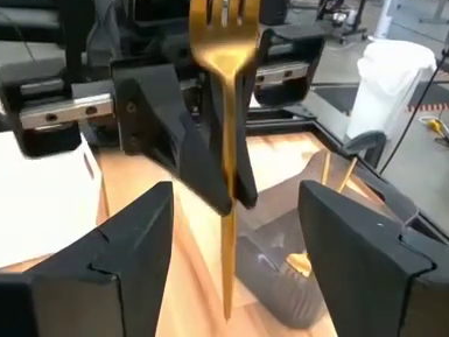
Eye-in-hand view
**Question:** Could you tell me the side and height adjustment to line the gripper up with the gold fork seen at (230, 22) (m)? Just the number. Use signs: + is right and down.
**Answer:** -0.001, -0.043

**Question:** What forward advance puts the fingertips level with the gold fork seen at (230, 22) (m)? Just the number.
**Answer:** 0.060

